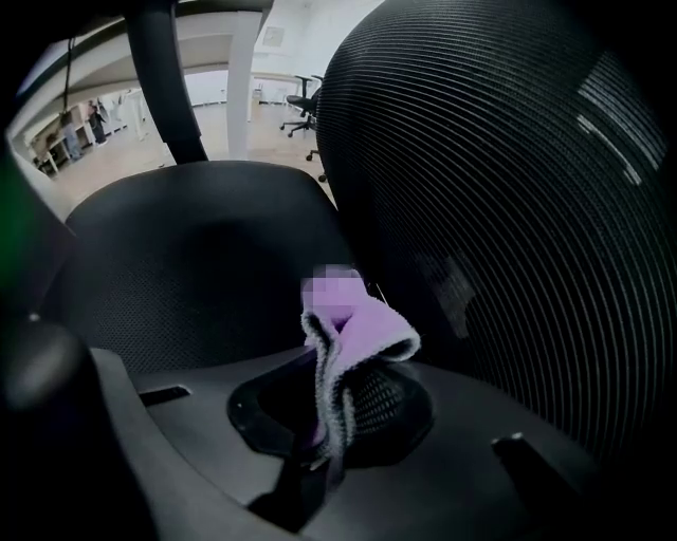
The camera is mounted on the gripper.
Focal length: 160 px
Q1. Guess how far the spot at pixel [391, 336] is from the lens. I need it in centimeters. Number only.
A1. 7

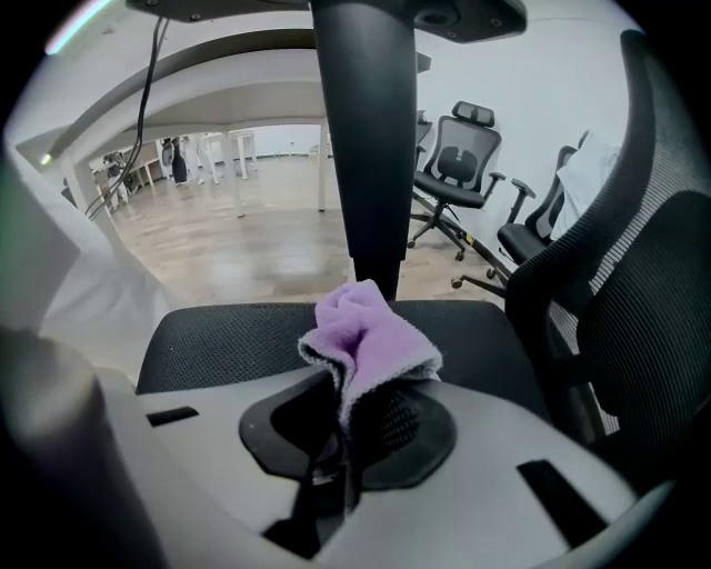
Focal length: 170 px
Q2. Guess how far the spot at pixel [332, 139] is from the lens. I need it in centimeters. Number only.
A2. 9

